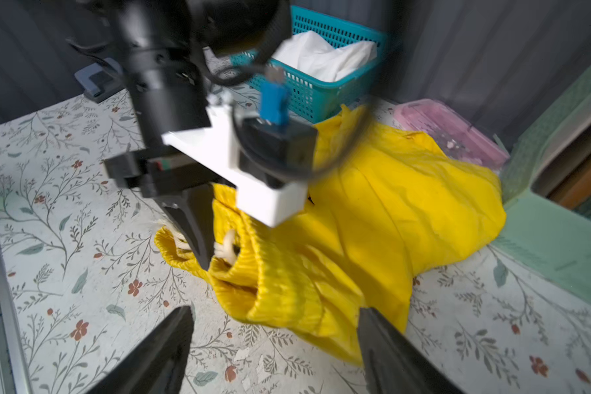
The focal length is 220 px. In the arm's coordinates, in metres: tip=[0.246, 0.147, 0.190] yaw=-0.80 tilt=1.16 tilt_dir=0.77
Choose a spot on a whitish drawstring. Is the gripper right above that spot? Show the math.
Whitish drawstring: at (229, 245)
Where the gripper would land: (275, 362)
Gap right in the picture ≈ -0.035 m
Gap up in the picture ≈ 0.051 m
Picture right, in the arm's axes = (cos(yaw), sin(yaw)) = (cos(-0.80), sin(-0.80)) = (0.697, -0.717)
Picture up, in the arm's axes = (-sin(yaw), cos(yaw)) = (0.717, 0.697)
Move = gap right × picture right + gap up × picture up = -0.035 × (0.697, -0.717) + 0.051 × (0.717, 0.697) = (0.012, 0.061) m
Target = tip + move = (0.246, 0.147) + (0.012, 0.061) = (0.258, 0.208) m
Distance to move = √(0.012² + 0.061²) = 0.062 m
Lined up (within 0.02 m)? 0.062 ≥ 0.02, so no
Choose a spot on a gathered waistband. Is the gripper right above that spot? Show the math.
Gathered waistband: at (278, 273)
Where the gripper would land: (275, 362)
Gap right in the picture ≈ 0.000 m
Gap up in the picture ≈ 0.025 m
Picture right, in the arm's axes = (cos(yaw), sin(yaw)) = (cos(-0.80), sin(-0.80)) = (0.697, -0.717)
Picture up, in the arm's axes = (-sin(yaw), cos(yaw)) = (0.717, 0.697)
Move = gap right × picture right + gap up × picture up = 0.000 × (0.697, -0.717) + 0.025 × (0.717, 0.697) = (0.018, 0.017) m
Target = tip + move = (0.246, 0.147) + (0.018, 0.017) = (0.264, 0.164) m
Distance to move = √(0.018² + 0.017²) = 0.025 m
Lined up (within 0.02 m)? 0.025 ≥ 0.02, so no
